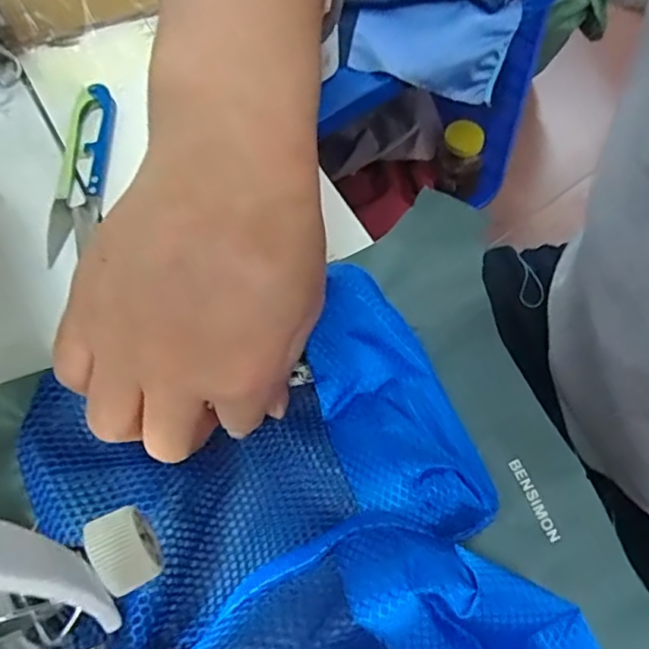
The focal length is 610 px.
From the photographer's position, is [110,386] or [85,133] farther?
[85,133]

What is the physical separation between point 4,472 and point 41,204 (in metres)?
0.156

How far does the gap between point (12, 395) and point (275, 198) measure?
0.176m

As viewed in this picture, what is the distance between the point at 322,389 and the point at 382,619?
110 millimetres

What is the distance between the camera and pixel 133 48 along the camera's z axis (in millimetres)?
423

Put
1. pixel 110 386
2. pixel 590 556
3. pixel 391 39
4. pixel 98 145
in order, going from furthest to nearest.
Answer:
pixel 391 39 > pixel 98 145 > pixel 590 556 > pixel 110 386

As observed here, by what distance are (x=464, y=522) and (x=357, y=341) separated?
0.094 metres

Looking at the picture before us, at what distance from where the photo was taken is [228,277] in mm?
201

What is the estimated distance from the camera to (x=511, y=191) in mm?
1381

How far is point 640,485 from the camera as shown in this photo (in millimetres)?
366

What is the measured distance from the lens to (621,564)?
9.75 inches

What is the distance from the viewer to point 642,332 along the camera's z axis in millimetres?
265

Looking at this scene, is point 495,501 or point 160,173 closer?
point 160,173

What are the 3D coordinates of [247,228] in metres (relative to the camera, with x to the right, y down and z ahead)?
(-0.023, -0.030, 0.202)

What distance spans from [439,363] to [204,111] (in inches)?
5.94

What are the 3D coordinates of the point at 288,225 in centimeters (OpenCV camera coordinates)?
(-1.1, -3.2, 20.5)

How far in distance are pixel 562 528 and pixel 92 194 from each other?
0.991 feet

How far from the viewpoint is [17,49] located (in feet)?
1.387

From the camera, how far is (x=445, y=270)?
1.074ft

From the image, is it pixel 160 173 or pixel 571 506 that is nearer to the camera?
pixel 160 173

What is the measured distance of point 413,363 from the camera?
277mm

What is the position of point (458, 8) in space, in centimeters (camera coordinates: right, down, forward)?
(16.7, -38.5, 76.7)

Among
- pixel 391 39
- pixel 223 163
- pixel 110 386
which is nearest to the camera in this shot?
pixel 223 163
